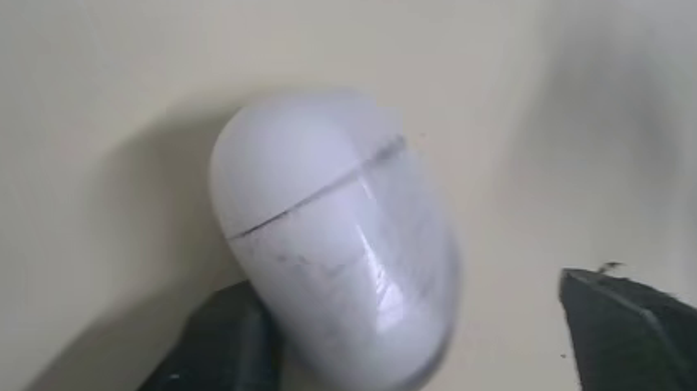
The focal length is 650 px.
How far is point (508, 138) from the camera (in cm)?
19.6
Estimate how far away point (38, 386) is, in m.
0.082
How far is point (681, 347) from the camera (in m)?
0.072
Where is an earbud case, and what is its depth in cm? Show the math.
Position in the image: (336, 265)
Edges: (264, 100), (424, 381)
Size in the image = √((424 - 264)² + (381 - 100)²) = 323 px
True size ≈ 4.3 cm
Distance from the camera = focal length × true size / size in the image = 650 × 4.3 / 323 = 8.7 cm
